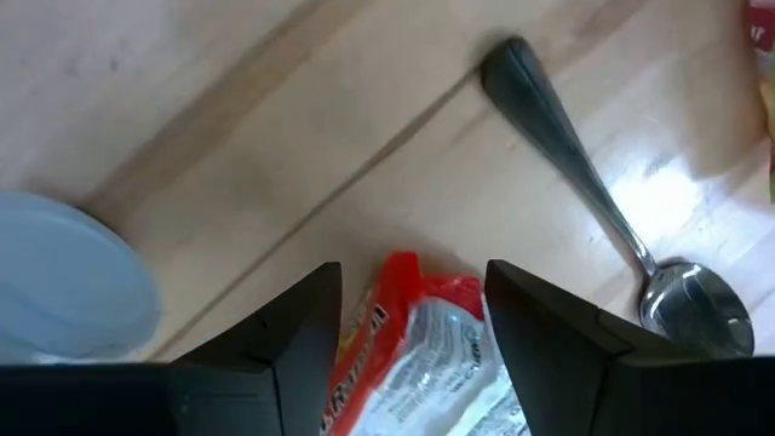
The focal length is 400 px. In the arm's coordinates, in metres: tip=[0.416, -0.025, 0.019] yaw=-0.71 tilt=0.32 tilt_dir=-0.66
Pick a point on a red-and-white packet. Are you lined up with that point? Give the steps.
Red-and-white packet: pixel (418, 356)
Going straight down, the gripper lands at: (404, 261)
Error right in the picture ≈ -0.002 m
Error up in the picture ≈ -0.020 m
Picture right, in the arm's axes = (cos(yaw), sin(yaw)) = (cos(-0.71), sin(-0.71)) = (0.758, -0.652)
Picture up, in the arm's axes = (-sin(yaw), cos(yaw)) = (0.652, 0.758)
Move = error right × picture right + error up × picture up = -0.002 × (0.758, -0.652) + (-0.020) × (0.652, 0.758) = (-0.015, -0.014) m
Target = tip + move = (0.416, -0.025) + (-0.015, -0.014) = (0.401, -0.039) m
Distance to move = √((-0.015)² + (-0.014)²) = 0.021 m
Lined up (within 0.02 m)? 0.021 ≥ 0.02, so no
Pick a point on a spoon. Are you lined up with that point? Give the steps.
Spoon: pixel (581, 182)
Going straight down, the gripper lands at: (404, 261)
Error right in the picture ≈ 0.075 m
Error up in the picture ≈ 0.017 m
Picture right, in the arm's axes = (cos(yaw), sin(yaw)) = (cos(-0.71), sin(-0.71)) = (0.758, -0.652)
Picture up, in the arm's axes = (-sin(yaw), cos(yaw)) = (0.652, 0.758)
Move = error right × picture right + error up × picture up = 0.075 × (0.758, -0.652) + 0.017 × (0.652, 0.758) = (0.068, -0.036) m
Target = tip + move = (0.416, -0.025) + (0.068, -0.036) = (0.484, -0.061) m
Distance to move = √(0.068² + (-0.036)²) = 0.077 m
Lined up (within 0.02 m)? 0.077 ≥ 0.02, so no
